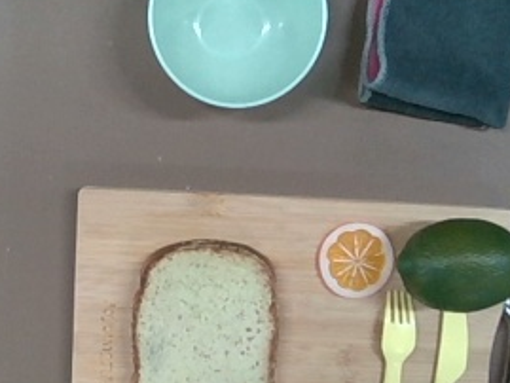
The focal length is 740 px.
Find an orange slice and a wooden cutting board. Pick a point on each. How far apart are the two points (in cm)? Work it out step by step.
Orange slice: pixel (355, 260), depth ≈ 54.8 cm
Wooden cutting board: pixel (330, 364), depth ≈ 56.5 cm
Gap across the image ≈ 8.3 cm
Depth gap = 56.5 - 54.8 = 1.7 cm
Total distance = sqrt(gap across the image^2 + depth gap^2) = sqrt(8.3^2 + 1.7^2) = 8.5 cm
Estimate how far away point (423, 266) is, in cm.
50.7
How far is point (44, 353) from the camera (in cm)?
57.8
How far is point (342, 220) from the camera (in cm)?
54.7
